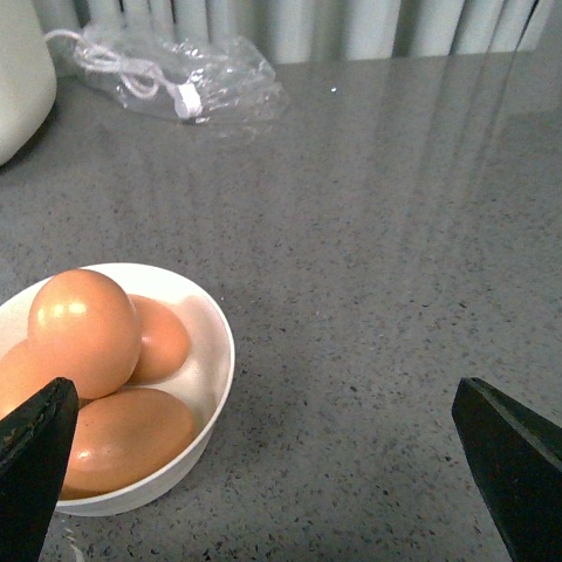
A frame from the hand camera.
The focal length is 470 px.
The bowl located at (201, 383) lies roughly 12 centimetres from the fingertips.
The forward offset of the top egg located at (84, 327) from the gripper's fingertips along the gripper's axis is 6 centimetres.
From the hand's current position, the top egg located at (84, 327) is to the left.
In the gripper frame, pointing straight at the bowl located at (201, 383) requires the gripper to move down.
